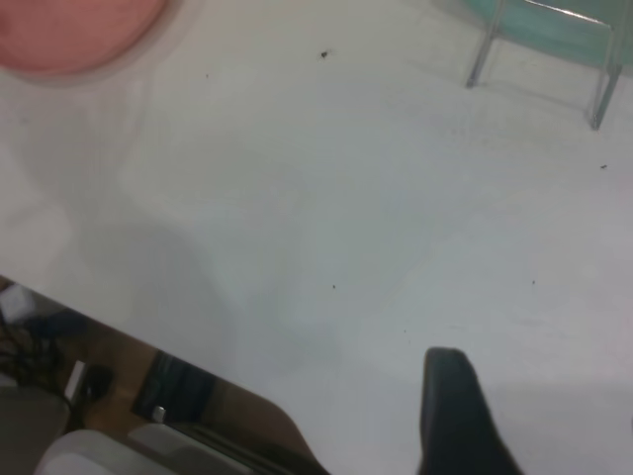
(1) From the camera, how far is point (621,120)?
Solution: around 0.389 m
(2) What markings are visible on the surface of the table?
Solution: The surface has several small, dark specks scattered across it.
(3) Does the plate near (69,35) appear deeper in the image than the rack near (544,49)? (Y/N)
Solution: Y
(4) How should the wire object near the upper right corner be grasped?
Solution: Gently, by one of its wires
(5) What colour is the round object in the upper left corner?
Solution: Pink
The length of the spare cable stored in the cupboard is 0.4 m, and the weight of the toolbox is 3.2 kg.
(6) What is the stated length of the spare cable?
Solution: 0.4 m
(7) Could you estimate how far point (217,166) is from the camera?
Solution: around 0.450 m
